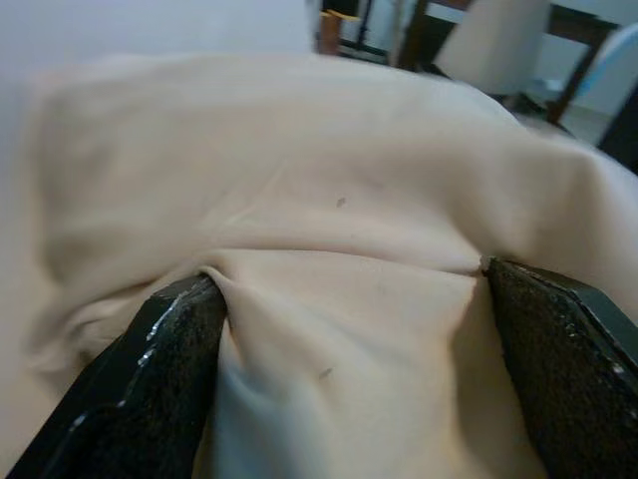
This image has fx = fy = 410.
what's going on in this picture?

a gripper's two dark fingers are pressed into some wrinkled cream fabric, with blurry furniture in the background.

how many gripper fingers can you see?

two

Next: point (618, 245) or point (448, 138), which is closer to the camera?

point (618, 245)

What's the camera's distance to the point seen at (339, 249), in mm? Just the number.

104

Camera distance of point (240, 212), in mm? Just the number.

114

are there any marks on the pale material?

yes, it has a couple of small dark specks on it.

